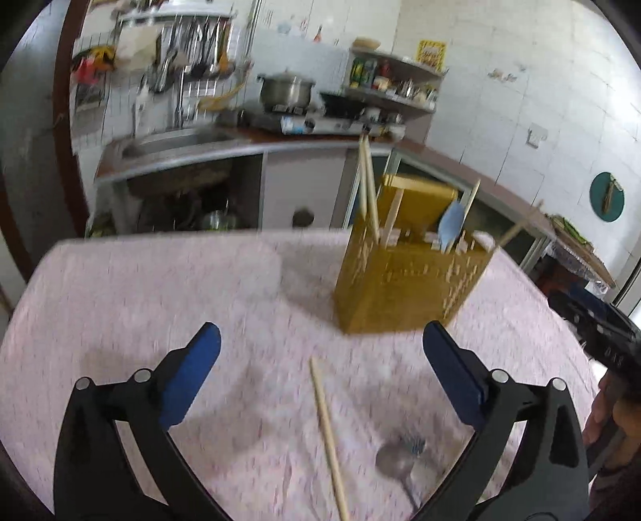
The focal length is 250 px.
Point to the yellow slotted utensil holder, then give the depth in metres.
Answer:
[404, 281], 0.231 metres

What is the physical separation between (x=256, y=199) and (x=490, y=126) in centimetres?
168.3

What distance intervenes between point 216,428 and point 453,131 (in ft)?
6.84

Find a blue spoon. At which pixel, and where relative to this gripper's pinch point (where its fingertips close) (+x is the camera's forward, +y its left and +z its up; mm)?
[450, 225], offset (143, -161, 72)

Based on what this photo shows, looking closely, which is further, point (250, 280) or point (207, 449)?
point (250, 280)

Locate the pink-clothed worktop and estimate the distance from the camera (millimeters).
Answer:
[160, 289], 268 millimeters

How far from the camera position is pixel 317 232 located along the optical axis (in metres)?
0.43

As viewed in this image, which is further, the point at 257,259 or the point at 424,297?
the point at 257,259

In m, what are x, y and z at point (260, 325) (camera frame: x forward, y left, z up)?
(0.264, 0.067, -0.078)

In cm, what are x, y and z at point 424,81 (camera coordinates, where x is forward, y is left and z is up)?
(147.2, -82.6, 136.8)

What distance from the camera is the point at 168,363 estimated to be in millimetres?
72

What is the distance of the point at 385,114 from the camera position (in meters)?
1.76

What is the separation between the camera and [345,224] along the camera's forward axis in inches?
60.23

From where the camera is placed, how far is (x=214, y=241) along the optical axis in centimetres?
36.3

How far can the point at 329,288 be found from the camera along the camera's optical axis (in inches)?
13.03

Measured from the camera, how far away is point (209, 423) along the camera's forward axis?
0.547 ft

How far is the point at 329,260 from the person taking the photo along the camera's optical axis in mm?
377

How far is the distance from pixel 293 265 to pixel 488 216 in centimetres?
128.4

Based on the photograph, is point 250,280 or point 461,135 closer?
point 250,280

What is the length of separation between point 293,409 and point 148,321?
189 millimetres
